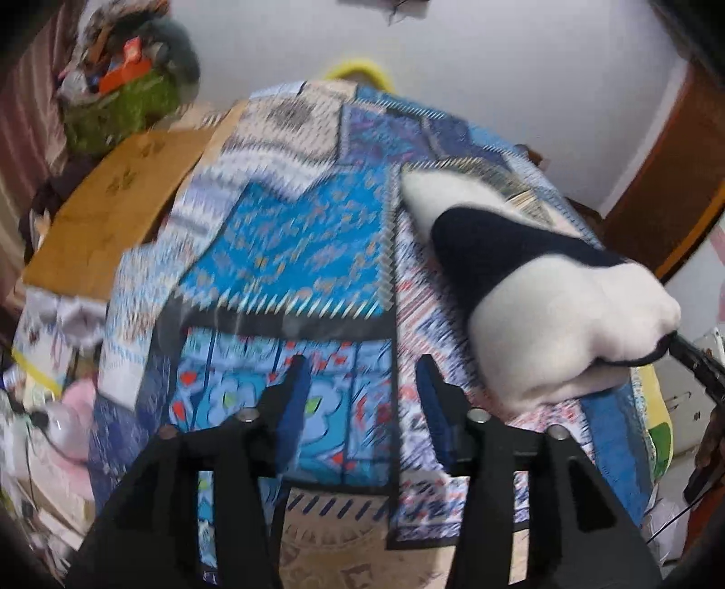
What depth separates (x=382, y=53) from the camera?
979mm

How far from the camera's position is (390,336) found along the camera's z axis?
212 millimetres

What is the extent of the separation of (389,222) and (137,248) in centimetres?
30.9

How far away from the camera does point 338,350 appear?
21.2 centimetres

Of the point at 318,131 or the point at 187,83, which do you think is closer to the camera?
the point at 318,131

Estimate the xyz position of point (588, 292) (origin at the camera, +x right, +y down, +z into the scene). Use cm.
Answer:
(13.3, 0.0, 12.5)

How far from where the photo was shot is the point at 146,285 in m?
0.224

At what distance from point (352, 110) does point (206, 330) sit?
1.827 ft

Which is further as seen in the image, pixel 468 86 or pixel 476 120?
pixel 476 120

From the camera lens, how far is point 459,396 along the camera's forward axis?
0.283 feet

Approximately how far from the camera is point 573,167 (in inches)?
56.11

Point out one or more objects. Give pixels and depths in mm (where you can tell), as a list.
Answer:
- pink soft toy (68, 417)
- patchwork bedspread (295, 253): 277 mm
- wooden door (680, 181)
- brown cardboard sheet (113, 213)

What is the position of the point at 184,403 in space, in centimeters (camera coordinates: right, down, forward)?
(-15.3, 9.5, 18.9)

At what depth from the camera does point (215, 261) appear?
0.270m

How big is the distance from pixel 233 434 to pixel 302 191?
0.431 metres

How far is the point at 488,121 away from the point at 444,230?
1.551m

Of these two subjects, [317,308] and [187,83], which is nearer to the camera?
[317,308]

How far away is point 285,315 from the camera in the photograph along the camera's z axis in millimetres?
238
